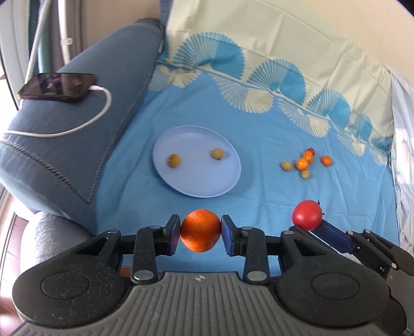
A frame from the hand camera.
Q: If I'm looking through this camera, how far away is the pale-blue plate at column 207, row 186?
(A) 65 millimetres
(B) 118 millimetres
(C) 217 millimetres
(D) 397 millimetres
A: D
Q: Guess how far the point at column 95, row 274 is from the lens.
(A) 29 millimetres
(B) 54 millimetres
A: B
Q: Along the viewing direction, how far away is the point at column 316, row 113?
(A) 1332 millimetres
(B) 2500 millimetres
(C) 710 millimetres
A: C
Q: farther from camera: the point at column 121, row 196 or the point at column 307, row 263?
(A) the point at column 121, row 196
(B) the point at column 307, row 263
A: A
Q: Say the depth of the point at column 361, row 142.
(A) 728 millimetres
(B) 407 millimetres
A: A
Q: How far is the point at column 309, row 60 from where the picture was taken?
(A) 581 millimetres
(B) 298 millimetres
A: A
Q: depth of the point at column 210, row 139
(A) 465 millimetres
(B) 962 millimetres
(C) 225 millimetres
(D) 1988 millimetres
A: A
